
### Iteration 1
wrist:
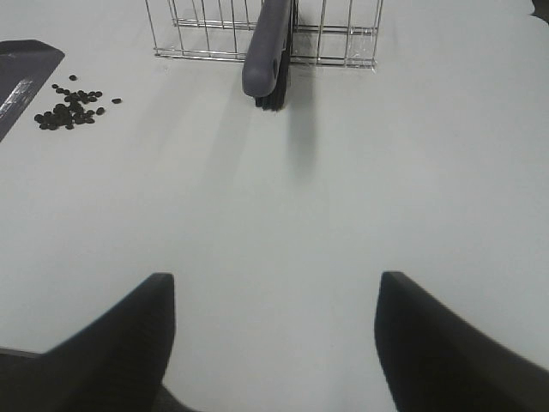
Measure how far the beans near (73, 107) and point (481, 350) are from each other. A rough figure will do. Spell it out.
Five hundred forty-three millimetres.

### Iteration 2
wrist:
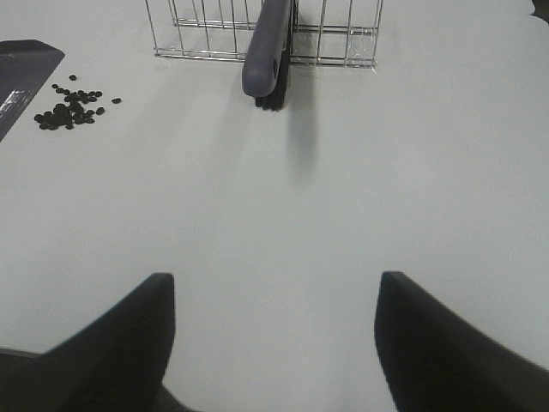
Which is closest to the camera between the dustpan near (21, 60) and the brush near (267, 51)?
The brush.
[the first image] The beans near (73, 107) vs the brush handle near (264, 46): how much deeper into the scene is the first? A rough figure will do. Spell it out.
One hundred sixty-seven millimetres.
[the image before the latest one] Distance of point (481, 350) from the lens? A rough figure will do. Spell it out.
Seventy-nine millimetres.
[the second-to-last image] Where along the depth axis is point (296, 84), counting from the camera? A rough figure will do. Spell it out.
Five hundred forty-eight millimetres.
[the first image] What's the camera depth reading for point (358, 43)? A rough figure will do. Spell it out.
Six hundred six millimetres.
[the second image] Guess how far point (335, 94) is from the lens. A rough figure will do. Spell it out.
Five hundred thirty-four millimetres.
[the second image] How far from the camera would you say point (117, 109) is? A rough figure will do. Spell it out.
Five hundred twenty millimetres.
